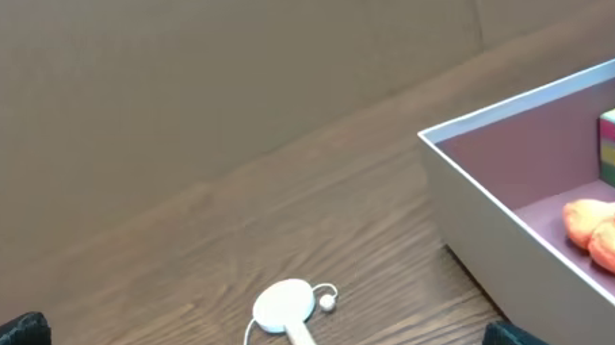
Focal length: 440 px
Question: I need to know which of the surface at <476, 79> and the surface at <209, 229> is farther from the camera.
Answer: the surface at <476, 79>

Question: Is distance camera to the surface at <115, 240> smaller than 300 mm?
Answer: no

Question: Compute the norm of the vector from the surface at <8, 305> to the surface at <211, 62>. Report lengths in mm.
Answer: about 394 mm

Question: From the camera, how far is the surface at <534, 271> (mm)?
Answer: about 217 mm

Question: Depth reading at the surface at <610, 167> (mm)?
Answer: about 327 mm

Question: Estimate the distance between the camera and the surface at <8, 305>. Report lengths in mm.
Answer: about 507 mm

